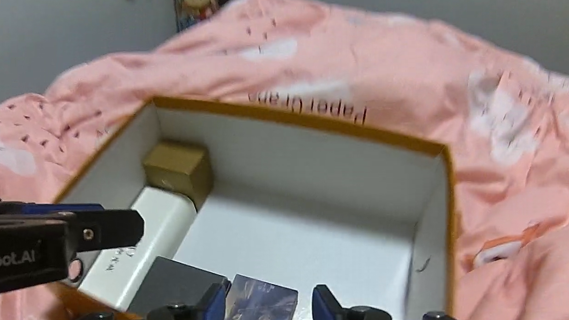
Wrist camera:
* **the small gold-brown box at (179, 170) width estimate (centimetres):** 8.0
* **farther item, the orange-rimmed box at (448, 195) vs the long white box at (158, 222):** long white box
